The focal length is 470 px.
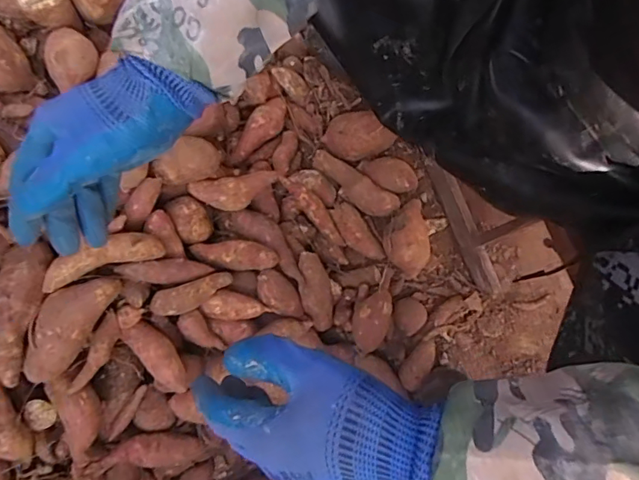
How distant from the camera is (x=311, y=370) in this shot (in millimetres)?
270

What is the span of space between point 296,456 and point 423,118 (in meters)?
0.382

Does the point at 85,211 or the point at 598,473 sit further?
the point at 85,211

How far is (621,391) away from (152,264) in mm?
506

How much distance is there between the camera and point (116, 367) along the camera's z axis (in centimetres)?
57.9

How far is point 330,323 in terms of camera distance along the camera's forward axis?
720 mm

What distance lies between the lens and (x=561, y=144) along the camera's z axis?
0.361 m

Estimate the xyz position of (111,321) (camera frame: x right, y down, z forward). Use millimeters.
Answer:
(-251, 98, 569)

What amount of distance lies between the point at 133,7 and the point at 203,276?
37.8 cm

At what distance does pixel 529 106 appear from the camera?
36.6 cm

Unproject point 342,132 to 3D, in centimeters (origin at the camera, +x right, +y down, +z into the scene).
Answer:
(3.6, -16.8, 73.9)

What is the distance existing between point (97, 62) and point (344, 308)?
1.559ft

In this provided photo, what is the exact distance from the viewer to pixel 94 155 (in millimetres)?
297

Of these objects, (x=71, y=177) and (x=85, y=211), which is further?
(x=85, y=211)

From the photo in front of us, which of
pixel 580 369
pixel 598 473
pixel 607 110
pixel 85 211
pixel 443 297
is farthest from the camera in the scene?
pixel 443 297

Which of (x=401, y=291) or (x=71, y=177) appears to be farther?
(x=401, y=291)

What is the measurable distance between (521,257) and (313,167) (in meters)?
0.372

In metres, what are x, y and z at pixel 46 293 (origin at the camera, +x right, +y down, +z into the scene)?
(-0.304, 0.060, 0.529)

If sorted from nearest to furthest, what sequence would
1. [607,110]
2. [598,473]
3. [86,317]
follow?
[598,473], [607,110], [86,317]

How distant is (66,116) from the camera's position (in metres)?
0.304

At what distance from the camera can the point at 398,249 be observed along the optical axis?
0.712m

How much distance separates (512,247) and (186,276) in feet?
1.696

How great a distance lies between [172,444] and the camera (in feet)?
1.906
